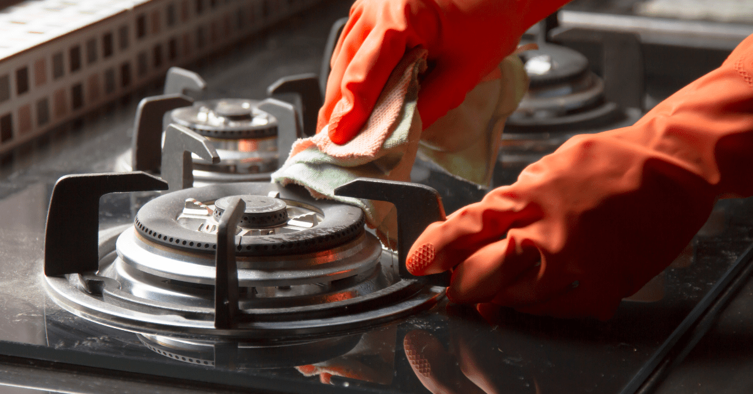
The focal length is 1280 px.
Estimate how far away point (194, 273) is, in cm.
67.4
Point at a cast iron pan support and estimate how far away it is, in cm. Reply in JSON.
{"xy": [226, 266], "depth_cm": 64.3}
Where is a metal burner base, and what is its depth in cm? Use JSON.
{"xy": [259, 323], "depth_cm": 65.6}
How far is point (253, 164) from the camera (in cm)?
90.3
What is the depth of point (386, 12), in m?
0.784
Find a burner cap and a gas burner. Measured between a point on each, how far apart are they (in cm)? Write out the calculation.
Burner cap: pixel (252, 239), depth ≈ 68.5 cm
Gas burner: pixel (250, 256), depth ≈ 68.1 cm
Gap in the image plane ≈ 0.9 cm
Depth gap = 68.5 - 68.1 = 0.4 cm
Total distance = √(gap in the image plane² + depth gap²) = √(0.9² + 0.4²) = 1.0 cm
